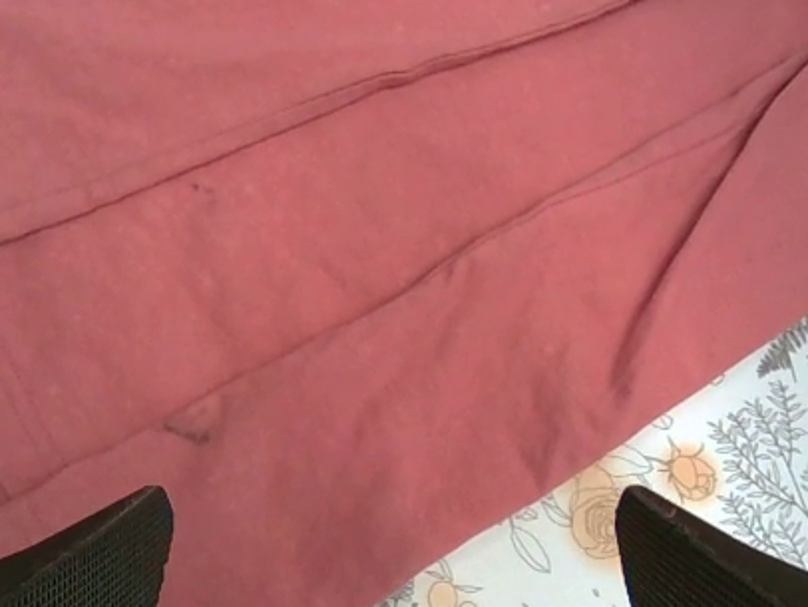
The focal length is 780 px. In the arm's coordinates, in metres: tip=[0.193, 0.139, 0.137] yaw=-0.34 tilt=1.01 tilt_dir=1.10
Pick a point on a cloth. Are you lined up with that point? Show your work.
Cloth: pixel (112, 307)
Spot straight below the gripper: (328, 503)
Error right in the picture ≈ -0.074 m
Error up in the picture ≈ 0.066 m
Picture right, in the arm's axes = (cos(yaw), sin(yaw)) = (cos(-0.34), sin(-0.34)) = (0.943, -0.333)
Picture up, in the arm's axes = (-sin(yaw), cos(yaw)) = (0.333, 0.943)
Move = error right × picture right + error up × picture up = -0.074 × (0.943, -0.333) + 0.066 × (0.333, 0.943) = (-0.048, 0.087) m
Target = tip + move = (0.193, 0.139) + (-0.048, 0.087) = (0.145, 0.226) m
Distance to move = √((-0.048)² + 0.087²) = 0.099 m
Lined up (within 0.02 m)? 0.099 ≥ 0.02, so no
